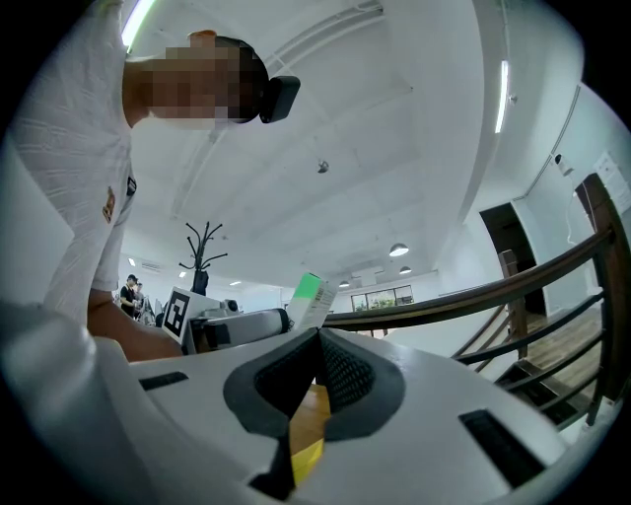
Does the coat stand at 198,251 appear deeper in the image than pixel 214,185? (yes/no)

no

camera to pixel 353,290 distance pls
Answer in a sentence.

Pixel 353,290 is at a depth of 7.84 meters.

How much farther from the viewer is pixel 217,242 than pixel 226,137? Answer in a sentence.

The depth gap between pixel 226,137 and the farther pixel 217,242 is 2.93 meters.

